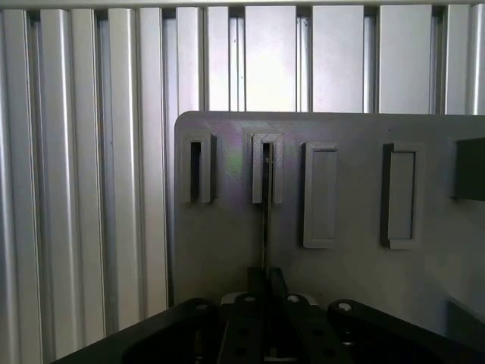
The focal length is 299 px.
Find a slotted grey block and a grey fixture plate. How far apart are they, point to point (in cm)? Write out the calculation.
Slotted grey block: at (267, 170), depth ≈ 15.1 cm
Grey fixture plate: at (220, 250), depth ≈ 17.4 cm
Difference in the image plane ≈ 5.2 cm
Depth difference = 17.4 − 15.1 = 2.3 cm
Distance = √(difference in the image plane² + depth difference²) = √(5.2² + 2.3²) = 5.7 cm
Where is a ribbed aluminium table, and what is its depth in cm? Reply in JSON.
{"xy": [83, 189], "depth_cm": 18.1}
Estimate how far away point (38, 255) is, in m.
0.183
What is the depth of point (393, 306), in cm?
17.4
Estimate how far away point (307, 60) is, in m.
0.177
